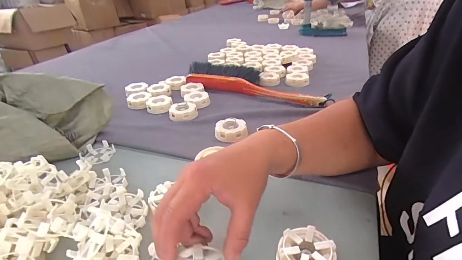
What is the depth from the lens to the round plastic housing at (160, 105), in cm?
65.4
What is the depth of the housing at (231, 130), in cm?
54.8
